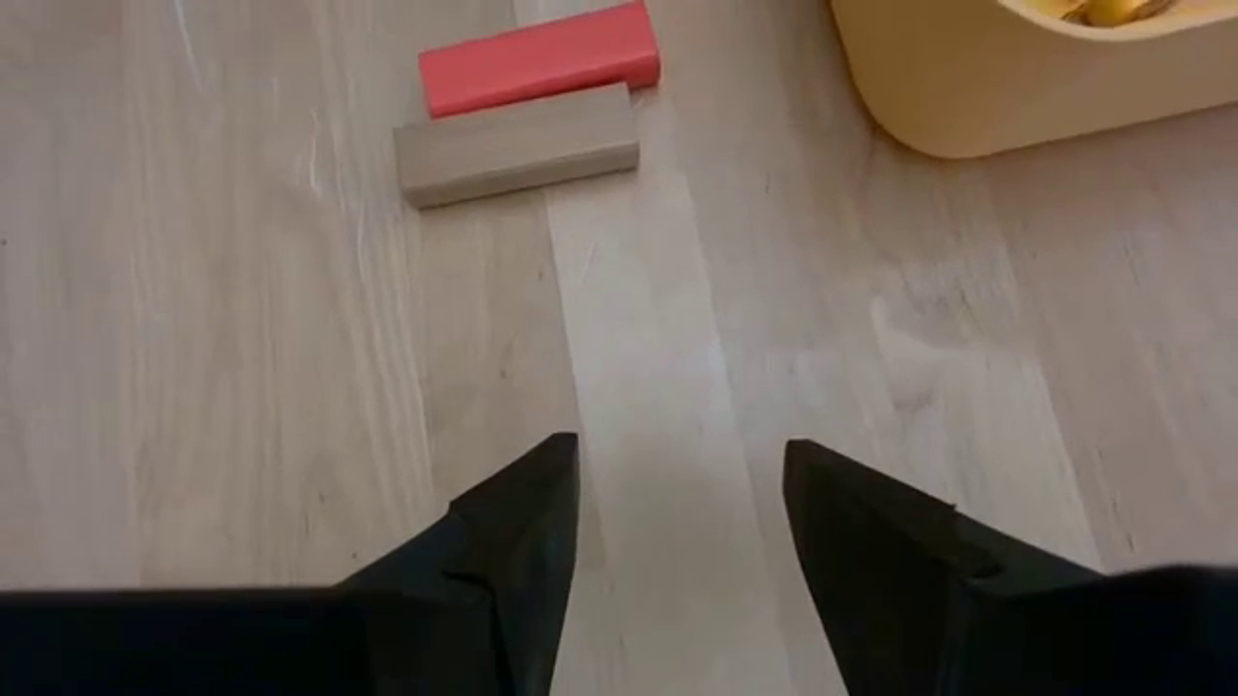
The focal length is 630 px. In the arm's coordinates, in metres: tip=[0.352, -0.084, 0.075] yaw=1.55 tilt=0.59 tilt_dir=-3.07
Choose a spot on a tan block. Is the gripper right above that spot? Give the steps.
Tan block: pixel (517, 144)
Going straight down, the gripper lands at: (674, 476)
Offset right in the picture ≈ -0.048 m
Offset up in the picture ≈ 0.103 m
Picture right, in the arm's axes = (cos(yaw), sin(yaw)) = (cos(1.55), sin(1.55)) = (0.021, 1.000)
Picture up, in the arm's axes = (-sin(yaw), cos(yaw)) = (-1.000, 0.021)
Move = offset right × picture right + offset up × picture up = -0.048 × (0.021, 1.000) + 0.103 × (-1.000, 0.021) = (-0.104, -0.046) m
Goal = tip + move = (0.352, -0.084) + (-0.104, -0.046) = (0.248, -0.130) m
Length of the move = √((-0.104)² + (-0.046)²) = 0.114 m
Lined up (within 0.02 m)? 0.114 ≥ 0.02, so no
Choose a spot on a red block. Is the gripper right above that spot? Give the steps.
Red block: pixel (538, 57)
Going straight down, the gripper lands at: (674, 476)
Offset right in the picture ≈ -0.042 m
Offset up in the picture ≈ 0.131 m
Picture right, in the arm's axes = (cos(yaw), sin(yaw)) = (cos(1.55), sin(1.55)) = (0.021, 1.000)
Picture up, in the arm's axes = (-sin(yaw), cos(yaw)) = (-1.000, 0.021)
Move = offset right × picture right + offset up × picture up = -0.042 × (0.021, 1.000) + 0.131 × (-1.000, 0.021) = (-0.132, -0.039) m
Goal = tip + move = (0.352, -0.084) + (-0.132, -0.039) = (0.220, -0.123) m
Length of the move = √((-0.132)² + (-0.039)²) = 0.138 m
Lined up (within 0.02 m)? 0.138 ≥ 0.02, so no
